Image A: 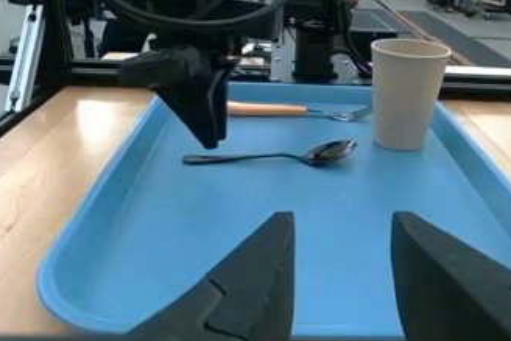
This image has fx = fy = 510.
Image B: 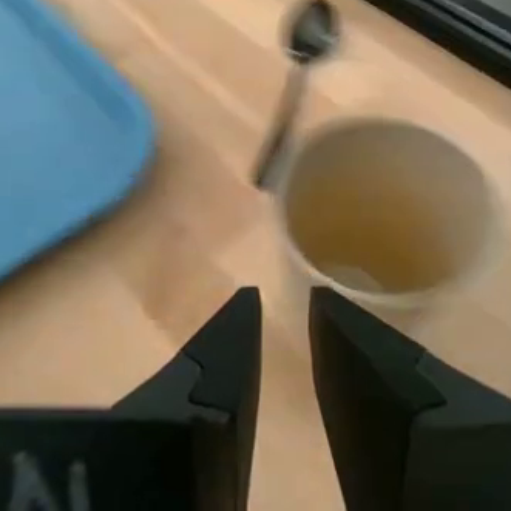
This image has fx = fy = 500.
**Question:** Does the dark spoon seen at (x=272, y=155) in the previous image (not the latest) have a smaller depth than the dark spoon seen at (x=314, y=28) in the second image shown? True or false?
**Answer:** false

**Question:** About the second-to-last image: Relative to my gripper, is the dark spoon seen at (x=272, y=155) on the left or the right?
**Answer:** left

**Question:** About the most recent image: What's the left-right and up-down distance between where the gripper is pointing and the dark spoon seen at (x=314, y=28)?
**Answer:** right by 5.2 cm, up by 6.5 cm

